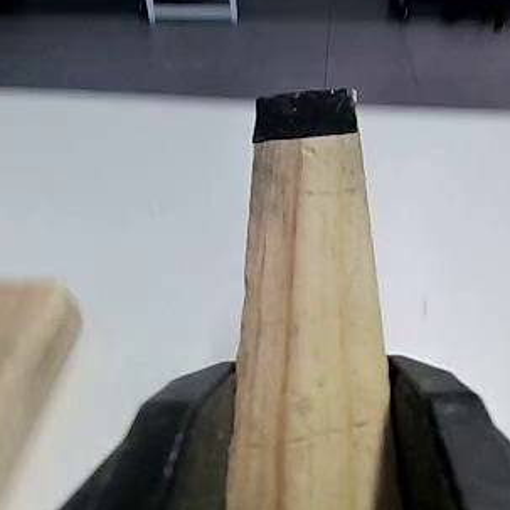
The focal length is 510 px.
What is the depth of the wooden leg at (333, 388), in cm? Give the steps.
Physical span ~ 2.6 cm
Edges: (236, 381), (388, 392)
Apparent span = sqrt((388 - 236)**2 + (392 - 381)**2) = 152 px
Distance = focal length * physical span / apparent span = 510 * 2.6 / 152 = 8.7 cm
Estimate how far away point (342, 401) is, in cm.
8.5
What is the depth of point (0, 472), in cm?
13.7
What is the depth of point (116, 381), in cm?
16.5
